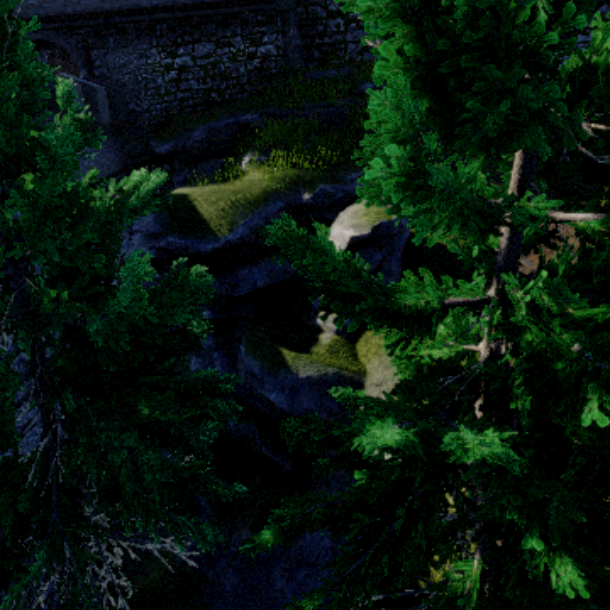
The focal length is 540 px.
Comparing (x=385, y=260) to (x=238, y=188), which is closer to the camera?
(x=385, y=260)

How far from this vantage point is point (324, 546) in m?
10.9

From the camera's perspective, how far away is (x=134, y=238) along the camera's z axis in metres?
16.1

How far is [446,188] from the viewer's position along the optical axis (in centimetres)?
373

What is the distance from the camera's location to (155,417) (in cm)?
683

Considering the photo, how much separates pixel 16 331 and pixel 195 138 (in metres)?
10.8

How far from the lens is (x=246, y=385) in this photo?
14922mm

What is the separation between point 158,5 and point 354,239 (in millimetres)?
15065

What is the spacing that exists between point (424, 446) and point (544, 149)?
7.15ft

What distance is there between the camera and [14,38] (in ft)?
20.5

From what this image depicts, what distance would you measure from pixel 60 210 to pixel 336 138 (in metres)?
14.7

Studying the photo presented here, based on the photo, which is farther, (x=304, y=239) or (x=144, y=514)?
(x=144, y=514)

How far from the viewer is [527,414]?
459 cm

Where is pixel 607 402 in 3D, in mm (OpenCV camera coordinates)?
(1829, 602, 3409)

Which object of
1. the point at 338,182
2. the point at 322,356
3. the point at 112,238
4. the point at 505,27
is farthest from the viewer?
the point at 338,182

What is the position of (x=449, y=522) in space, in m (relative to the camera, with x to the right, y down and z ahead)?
(1.75, 2.66, 6.62)

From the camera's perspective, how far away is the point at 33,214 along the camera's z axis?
6.06 metres

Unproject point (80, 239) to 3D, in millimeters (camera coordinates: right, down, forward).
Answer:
(-2666, -763, 6294)

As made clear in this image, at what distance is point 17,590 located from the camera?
6.50 m

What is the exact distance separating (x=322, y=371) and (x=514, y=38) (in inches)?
392

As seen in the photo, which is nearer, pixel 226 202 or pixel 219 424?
pixel 219 424

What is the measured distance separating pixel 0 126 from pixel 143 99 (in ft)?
63.0

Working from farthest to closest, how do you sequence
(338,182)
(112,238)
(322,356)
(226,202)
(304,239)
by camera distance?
(338,182) → (226,202) → (322,356) → (112,238) → (304,239)
